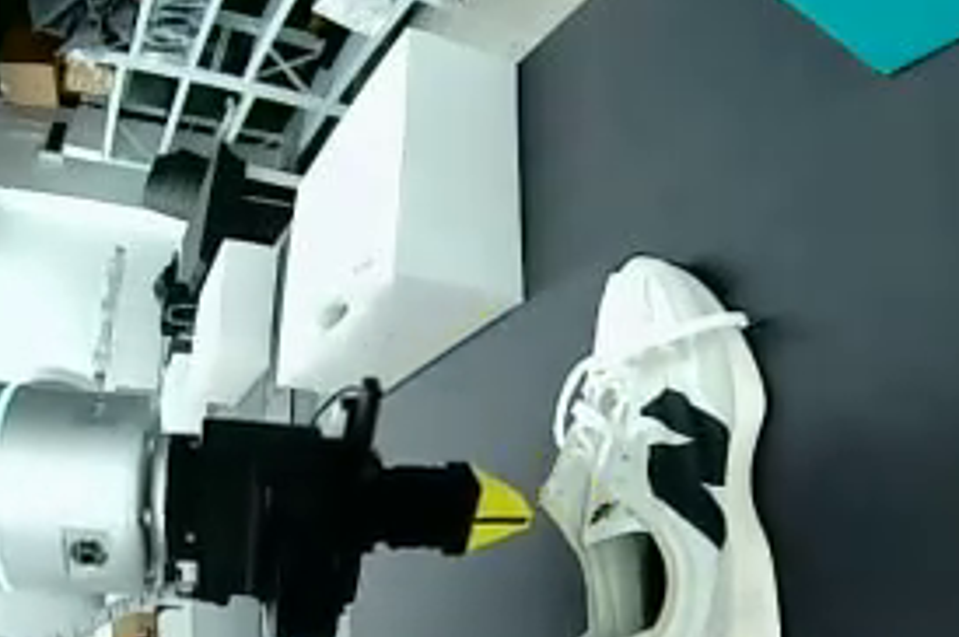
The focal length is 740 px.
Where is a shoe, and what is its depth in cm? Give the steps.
Location: (656, 421)
Edges: (546, 481), (752, 467)
Span in the image = √((752 - 546)² + (481 - 467)²) = 206 px
True span ≈ 13.0 cm
Depth = focal length · true span / span in the image = 740 · 13.0 / 206 = 46.7 cm
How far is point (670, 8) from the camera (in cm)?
57.6
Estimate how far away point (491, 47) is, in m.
2.642
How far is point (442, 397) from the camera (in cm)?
82.6
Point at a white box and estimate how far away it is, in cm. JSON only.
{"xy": [407, 208], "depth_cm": 63.3}
